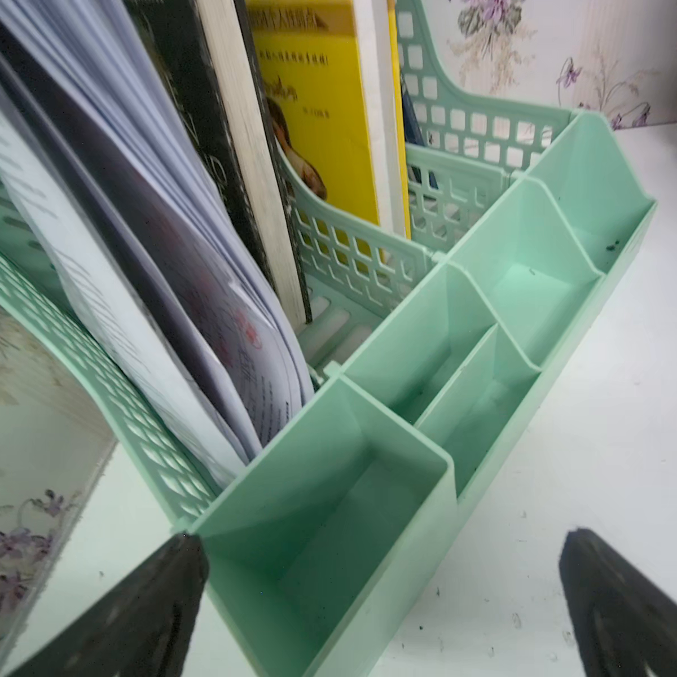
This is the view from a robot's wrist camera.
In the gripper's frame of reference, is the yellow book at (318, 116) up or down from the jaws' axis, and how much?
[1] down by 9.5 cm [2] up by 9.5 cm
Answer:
[2] up by 9.5 cm
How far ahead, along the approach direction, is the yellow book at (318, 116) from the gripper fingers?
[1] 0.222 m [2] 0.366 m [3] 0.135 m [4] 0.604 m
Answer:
[1] 0.222 m
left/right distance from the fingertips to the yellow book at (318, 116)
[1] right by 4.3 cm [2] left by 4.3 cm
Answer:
[2] left by 4.3 cm
